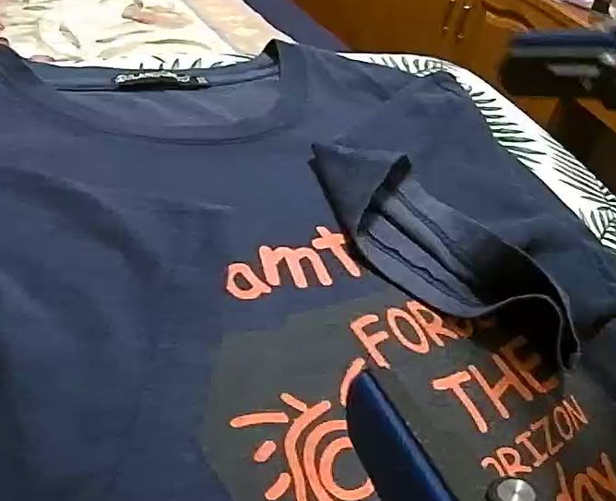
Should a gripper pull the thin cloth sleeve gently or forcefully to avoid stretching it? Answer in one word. Gently
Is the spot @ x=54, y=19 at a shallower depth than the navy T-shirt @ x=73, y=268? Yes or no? No.
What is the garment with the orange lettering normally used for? It is worn to cover the upper body.
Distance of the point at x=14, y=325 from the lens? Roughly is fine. Approximately 176 millimeters.
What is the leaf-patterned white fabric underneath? The dark blue shirt
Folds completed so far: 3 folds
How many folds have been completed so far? 3 folds
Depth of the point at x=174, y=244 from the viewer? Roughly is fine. Approximately 237 millimeters.
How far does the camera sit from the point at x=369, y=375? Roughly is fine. Approximately 112 millimeters.
